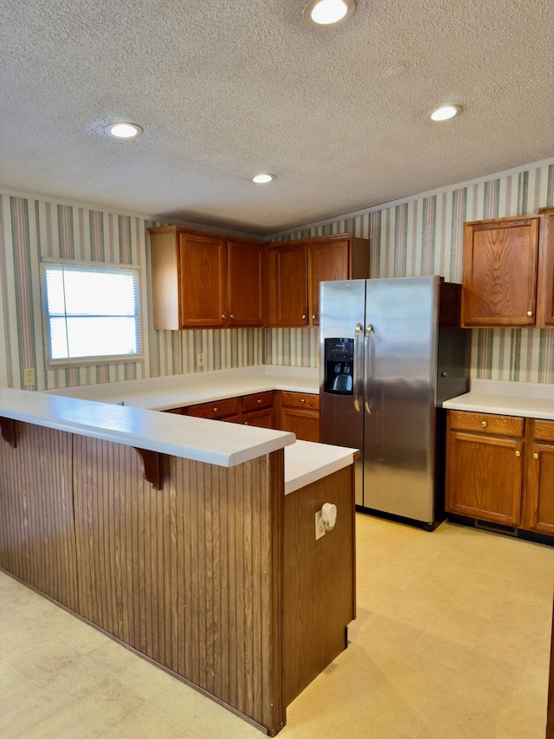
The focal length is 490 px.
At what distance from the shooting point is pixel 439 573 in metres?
2.76

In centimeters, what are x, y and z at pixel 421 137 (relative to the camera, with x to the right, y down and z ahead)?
(80, -128, 268)

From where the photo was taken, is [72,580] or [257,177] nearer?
[72,580]

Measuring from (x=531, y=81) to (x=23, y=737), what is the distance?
3.22 m

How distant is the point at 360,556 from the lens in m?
2.99

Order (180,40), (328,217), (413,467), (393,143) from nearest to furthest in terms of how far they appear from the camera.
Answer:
(180,40) → (393,143) → (413,467) → (328,217)

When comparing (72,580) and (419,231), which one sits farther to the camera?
(419,231)

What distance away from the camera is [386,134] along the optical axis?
262 centimetres

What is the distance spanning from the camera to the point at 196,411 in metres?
3.66

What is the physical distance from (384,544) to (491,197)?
102 inches

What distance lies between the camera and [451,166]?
3.23 meters

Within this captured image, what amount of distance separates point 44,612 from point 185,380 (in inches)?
91.4

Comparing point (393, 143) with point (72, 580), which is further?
point (393, 143)

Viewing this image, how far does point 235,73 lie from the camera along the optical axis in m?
1.94

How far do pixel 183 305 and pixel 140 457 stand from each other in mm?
2330

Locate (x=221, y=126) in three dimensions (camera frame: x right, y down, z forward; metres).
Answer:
(-0.28, -1.21, 2.42)

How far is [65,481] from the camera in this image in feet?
7.54

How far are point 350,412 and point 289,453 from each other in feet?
5.49

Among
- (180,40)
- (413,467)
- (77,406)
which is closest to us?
(180,40)

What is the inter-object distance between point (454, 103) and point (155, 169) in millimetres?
1717

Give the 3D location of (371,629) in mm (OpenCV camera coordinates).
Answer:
(441, 1208, 2260)

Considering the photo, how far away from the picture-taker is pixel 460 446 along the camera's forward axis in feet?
10.9

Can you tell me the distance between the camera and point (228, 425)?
1.81 metres
